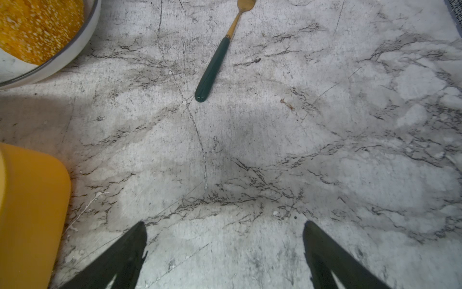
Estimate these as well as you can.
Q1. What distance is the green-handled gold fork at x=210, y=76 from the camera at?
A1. 18.8 cm

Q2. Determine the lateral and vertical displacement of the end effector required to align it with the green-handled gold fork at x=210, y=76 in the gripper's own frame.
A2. left: 1.9 cm; up: 6.6 cm

